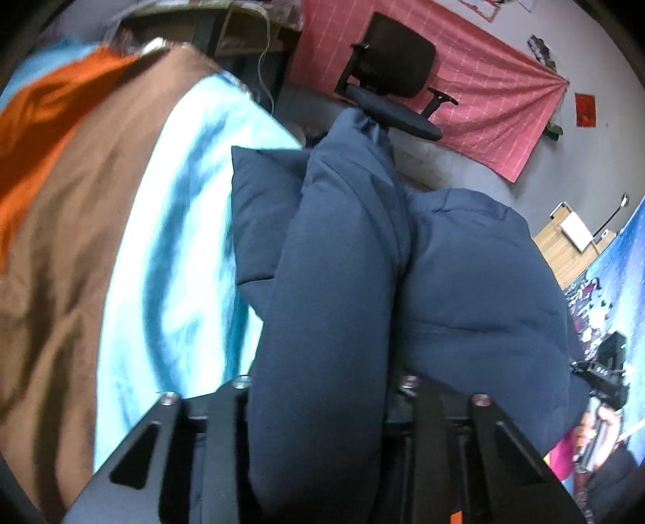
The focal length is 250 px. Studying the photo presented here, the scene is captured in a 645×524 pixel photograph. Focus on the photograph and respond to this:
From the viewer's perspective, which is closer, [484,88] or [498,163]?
[484,88]

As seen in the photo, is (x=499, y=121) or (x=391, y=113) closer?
(x=391, y=113)

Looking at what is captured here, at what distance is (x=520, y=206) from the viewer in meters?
1.676

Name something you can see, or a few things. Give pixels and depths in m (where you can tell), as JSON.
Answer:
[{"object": "office chair", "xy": [395, 80], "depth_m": 1.040}, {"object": "jacket", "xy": [464, 290]}, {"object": "pink cloth", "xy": [496, 116], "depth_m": 1.179}, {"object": "blanket", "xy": [173, 249]}]

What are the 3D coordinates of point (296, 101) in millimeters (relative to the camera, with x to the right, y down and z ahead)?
(-177, -1140, 1368)

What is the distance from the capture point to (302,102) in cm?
137.2

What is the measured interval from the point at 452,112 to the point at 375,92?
0.569 m

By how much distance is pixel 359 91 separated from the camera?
971 mm

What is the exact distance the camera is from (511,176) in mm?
1444

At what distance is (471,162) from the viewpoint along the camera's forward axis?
60.30 inches

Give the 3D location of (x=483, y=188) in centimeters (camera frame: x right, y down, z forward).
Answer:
(132.7, -69.5, 166.2)

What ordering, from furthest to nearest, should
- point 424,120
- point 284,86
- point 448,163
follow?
point 448,163
point 284,86
point 424,120

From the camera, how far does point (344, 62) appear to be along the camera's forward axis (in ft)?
3.501

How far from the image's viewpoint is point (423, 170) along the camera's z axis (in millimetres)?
1670

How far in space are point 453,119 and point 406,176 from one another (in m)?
0.581

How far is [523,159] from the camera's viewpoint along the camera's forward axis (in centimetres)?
131.2

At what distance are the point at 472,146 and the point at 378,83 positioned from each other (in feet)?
2.843

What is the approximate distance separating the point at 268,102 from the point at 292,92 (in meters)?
0.181
